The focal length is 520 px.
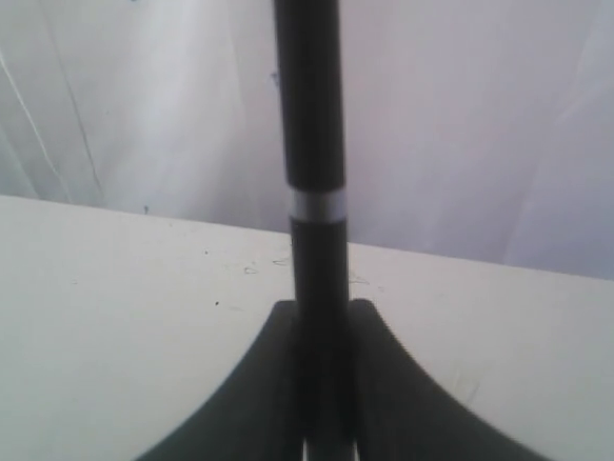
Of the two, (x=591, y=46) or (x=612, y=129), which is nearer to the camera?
(x=591, y=46)

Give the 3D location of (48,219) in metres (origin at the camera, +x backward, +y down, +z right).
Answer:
(-0.399, -0.009, -0.195)

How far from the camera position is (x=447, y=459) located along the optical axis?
63 mm

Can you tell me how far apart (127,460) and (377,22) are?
304mm

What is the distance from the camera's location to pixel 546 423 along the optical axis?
0.304 metres

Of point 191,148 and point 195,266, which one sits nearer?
point 195,266

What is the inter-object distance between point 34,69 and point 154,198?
0.488 ft

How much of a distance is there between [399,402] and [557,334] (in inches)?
12.17

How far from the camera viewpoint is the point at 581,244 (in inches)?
18.08

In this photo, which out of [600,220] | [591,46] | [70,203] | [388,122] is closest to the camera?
[591,46]

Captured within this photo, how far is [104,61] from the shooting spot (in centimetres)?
41.2

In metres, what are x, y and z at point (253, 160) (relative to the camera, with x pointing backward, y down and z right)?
(-0.444, -0.060, -0.046)

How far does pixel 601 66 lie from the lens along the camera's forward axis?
0.344m

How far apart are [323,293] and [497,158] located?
0.358 m

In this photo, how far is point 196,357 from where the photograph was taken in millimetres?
326

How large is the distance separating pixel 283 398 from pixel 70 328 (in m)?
0.294

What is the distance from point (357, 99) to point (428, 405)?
338 millimetres

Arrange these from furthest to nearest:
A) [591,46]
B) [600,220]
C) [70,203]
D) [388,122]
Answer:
[70,203] → [600,220] → [388,122] → [591,46]

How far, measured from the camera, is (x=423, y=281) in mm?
370

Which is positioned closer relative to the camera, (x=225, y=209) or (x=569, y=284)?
(x=569, y=284)

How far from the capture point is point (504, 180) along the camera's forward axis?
0.428 m

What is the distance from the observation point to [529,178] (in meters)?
0.422

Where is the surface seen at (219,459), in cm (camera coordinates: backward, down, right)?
(-6.5, 2.8, -1.1)
